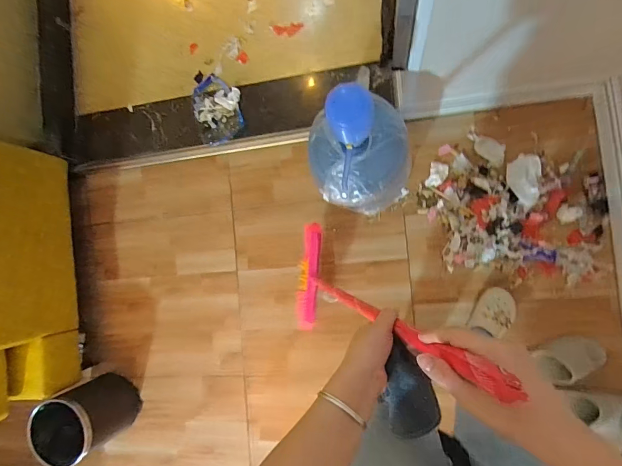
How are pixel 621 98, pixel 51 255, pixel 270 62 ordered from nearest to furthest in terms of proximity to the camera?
pixel 621 98 < pixel 51 255 < pixel 270 62

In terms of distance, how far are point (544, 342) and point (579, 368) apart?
0.326 ft

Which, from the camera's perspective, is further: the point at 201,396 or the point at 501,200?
the point at 201,396

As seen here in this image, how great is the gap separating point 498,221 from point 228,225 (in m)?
0.869

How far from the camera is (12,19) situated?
4.248 ft

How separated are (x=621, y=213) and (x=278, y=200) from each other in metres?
0.998

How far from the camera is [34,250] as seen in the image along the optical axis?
3.806 ft

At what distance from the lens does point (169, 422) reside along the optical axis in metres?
1.340

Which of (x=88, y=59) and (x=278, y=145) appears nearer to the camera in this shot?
(x=278, y=145)

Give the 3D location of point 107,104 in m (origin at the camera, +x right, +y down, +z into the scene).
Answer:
(-0.755, -0.475, 1.379)

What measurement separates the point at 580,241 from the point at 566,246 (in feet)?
0.133

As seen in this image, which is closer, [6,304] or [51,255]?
[6,304]

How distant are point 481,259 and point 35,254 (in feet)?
4.592

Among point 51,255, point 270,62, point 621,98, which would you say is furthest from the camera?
point 270,62

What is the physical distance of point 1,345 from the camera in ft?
3.471

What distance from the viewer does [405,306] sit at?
1.226 metres

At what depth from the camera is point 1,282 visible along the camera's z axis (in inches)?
41.63

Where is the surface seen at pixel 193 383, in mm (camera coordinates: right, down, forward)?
(-425, 544, 1337)

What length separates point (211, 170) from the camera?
52.53 inches

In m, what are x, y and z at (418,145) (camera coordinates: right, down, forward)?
(0.350, -0.283, 1.255)

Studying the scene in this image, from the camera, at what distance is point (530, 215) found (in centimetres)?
115.9

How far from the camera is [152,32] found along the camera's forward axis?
4.698ft

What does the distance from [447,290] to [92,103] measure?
141.4 centimetres
